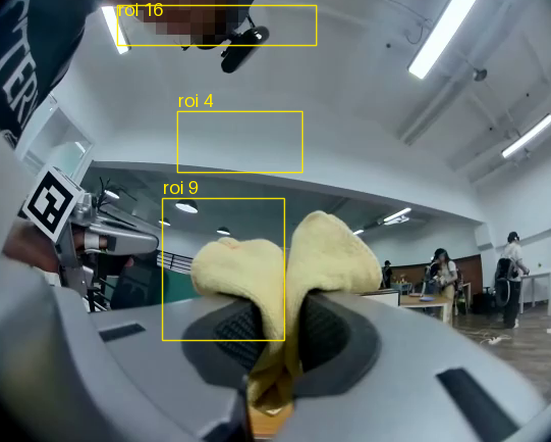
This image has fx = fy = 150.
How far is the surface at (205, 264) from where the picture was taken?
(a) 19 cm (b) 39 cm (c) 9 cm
c

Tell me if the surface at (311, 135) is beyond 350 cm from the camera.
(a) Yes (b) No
b

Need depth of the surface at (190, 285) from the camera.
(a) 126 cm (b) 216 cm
a

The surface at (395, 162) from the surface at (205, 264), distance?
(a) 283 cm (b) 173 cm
a

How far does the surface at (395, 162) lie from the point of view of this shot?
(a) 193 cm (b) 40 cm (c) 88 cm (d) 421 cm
a

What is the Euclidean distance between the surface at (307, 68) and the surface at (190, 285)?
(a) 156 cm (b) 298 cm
b

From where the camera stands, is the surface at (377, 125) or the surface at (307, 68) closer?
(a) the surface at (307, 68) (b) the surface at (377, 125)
a

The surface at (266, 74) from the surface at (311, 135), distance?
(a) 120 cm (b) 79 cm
a

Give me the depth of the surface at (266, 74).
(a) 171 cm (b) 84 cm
a

